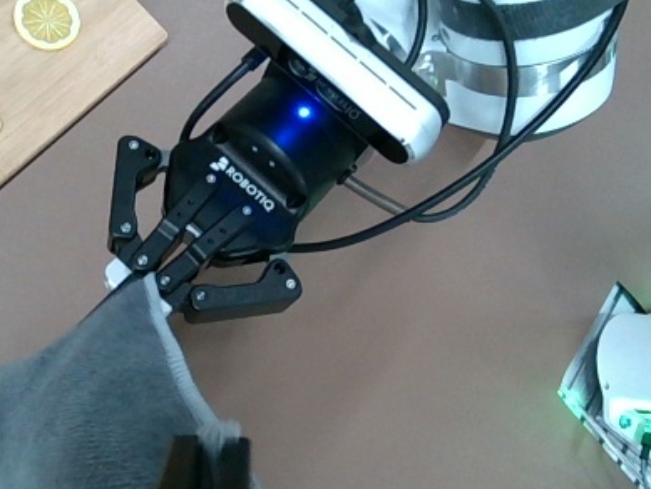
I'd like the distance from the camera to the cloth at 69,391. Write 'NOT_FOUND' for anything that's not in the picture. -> Around 8.3 inches.
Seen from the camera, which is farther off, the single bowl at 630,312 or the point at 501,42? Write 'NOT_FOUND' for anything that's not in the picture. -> NOT_FOUND
